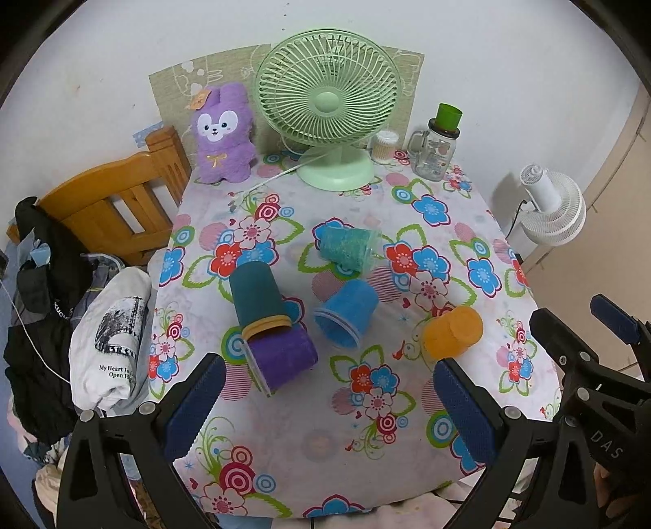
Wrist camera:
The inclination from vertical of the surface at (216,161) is 11°.
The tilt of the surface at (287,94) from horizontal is 85°.
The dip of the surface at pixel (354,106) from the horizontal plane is 82°.
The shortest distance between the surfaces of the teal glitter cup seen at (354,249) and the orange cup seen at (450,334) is 11.1 cm.
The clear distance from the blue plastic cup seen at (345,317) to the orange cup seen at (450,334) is 7.8 cm.
